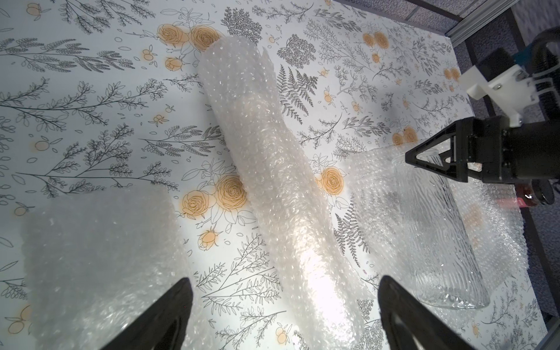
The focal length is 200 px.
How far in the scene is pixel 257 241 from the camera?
0.768ft

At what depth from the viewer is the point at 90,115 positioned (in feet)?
0.643

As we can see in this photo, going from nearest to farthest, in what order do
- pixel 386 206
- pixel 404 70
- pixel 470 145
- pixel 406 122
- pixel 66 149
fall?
pixel 66 149
pixel 470 145
pixel 386 206
pixel 406 122
pixel 404 70

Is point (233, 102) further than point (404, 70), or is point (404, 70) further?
point (404, 70)

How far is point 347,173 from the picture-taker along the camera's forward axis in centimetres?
30.6

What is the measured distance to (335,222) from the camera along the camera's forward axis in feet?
0.917

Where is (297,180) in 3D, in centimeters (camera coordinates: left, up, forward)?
(-1.6, -0.6, 19.6)

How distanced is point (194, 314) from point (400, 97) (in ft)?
1.539

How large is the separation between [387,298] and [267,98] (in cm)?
18.0

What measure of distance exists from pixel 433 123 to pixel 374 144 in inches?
7.65

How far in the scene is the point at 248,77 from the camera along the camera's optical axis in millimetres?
195

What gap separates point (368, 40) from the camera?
40.0 centimetres

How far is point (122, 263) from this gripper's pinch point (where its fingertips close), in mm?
109

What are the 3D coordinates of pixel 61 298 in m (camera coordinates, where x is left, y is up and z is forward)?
(0.126, -0.066, 0.112)

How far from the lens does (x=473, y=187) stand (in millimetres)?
433

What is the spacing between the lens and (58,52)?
0.644 ft

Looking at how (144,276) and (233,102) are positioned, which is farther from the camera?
(233,102)

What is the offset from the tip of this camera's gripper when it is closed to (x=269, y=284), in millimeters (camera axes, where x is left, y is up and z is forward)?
(15, -70, 133)

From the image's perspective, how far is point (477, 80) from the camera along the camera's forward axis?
0.781 ft

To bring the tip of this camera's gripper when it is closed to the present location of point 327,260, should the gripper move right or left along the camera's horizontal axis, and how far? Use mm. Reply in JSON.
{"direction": "right", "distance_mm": 44}

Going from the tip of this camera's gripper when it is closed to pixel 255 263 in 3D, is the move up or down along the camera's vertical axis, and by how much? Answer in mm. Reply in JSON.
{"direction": "down", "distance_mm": 47}

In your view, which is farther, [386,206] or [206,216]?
[386,206]

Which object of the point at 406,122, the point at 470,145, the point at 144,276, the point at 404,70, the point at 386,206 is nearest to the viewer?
the point at 144,276

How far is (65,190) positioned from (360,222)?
0.340m

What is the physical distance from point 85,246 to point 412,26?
68.2 centimetres

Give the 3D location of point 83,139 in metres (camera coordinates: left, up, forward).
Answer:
(0.193, 0.032, 0.190)

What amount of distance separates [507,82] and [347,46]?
0.776ft
